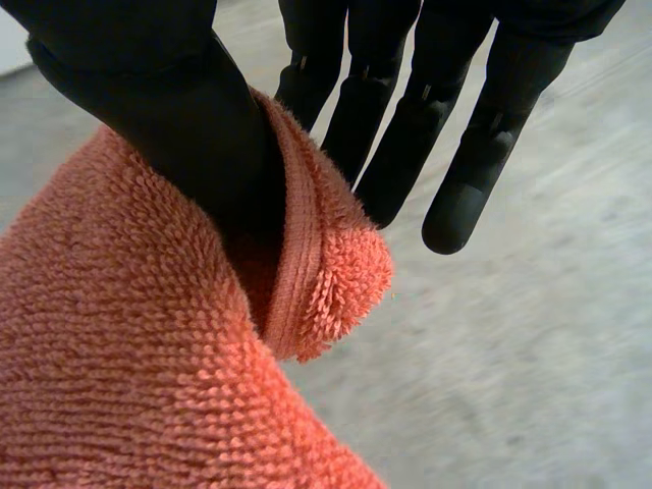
Input: How far off is the spot at pixel [605, 76] from the spot at pixel [556, 437] (centimeters)?
Output: 67.1 cm.
Input: how much farther is the spot at pixel [525, 271] compared to the spot at pixel [556, 437]
(in centimeters)
Output: 8.7 cm.
Input: Please tell me the depth of the spot at pixel [299, 380] as seen from the camera. (in centimeters)
Output: 54.5 cm.
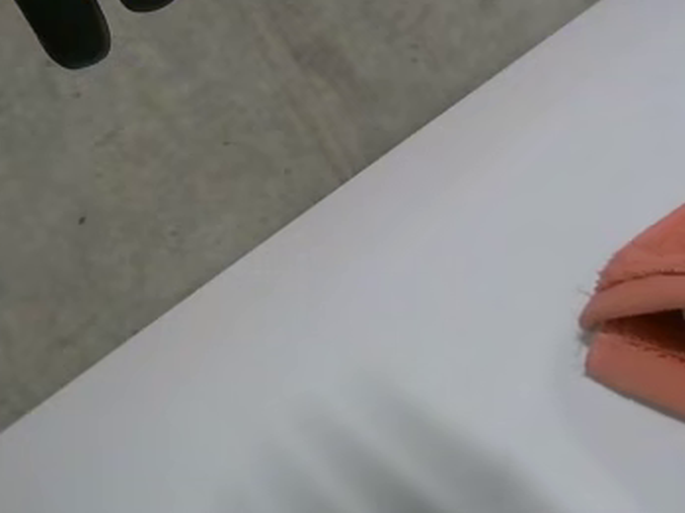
Input: How far off is the spot at pixel [198, 326] from the spot at pixel [478, 72] (centimeters)?
Output: 35.9 cm.
Input: how much farther is the spot at pixel [478, 72] compared to the spot at pixel [12, 186]
(in centimeters)
Output: 13.7 cm.
Input: Please tell me the depth of the spot at pixel [198, 326] as seen from the camera. (in centimeters)
Output: 59.4 cm.
